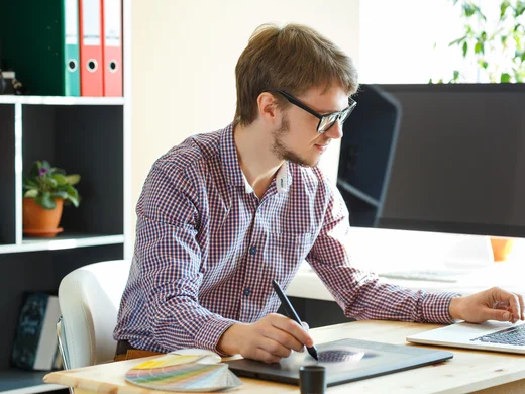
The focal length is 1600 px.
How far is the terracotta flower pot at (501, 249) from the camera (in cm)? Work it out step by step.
Edge pixels: (500, 237), (500, 261)
Physical size ≈ 6.8 cm
Apparent size = 261 - 237 = 24 px
Distance = focal length * physical size / apparent size = 1600 * 6.8 / 24 = 453.3 cm
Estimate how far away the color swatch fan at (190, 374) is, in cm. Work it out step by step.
Edge pixels: (125, 378), (239, 379)
Physical size ≈ 21.4 cm
Apparent size = sqrt((239 - 125)^2 + (379 - 378)^2) = 114 px
Distance = focal length * physical size / apparent size = 1600 * 21.4 / 114 = 300.4 cm
